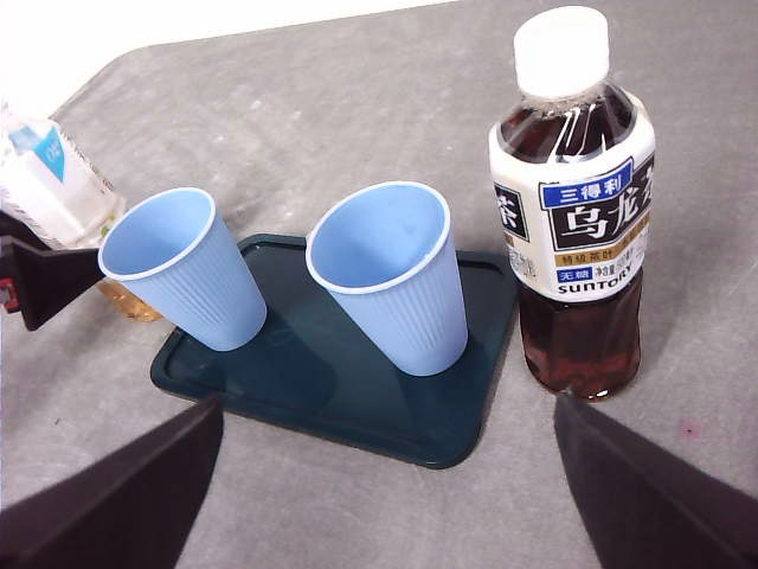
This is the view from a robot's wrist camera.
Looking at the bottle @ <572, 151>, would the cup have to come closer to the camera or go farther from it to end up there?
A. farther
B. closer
B

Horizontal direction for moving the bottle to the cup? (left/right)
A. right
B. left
B

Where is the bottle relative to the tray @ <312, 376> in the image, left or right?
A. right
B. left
A

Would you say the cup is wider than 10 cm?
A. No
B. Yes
A

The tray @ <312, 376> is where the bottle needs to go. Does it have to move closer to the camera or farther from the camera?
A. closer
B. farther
B

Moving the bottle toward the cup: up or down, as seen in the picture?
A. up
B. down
B

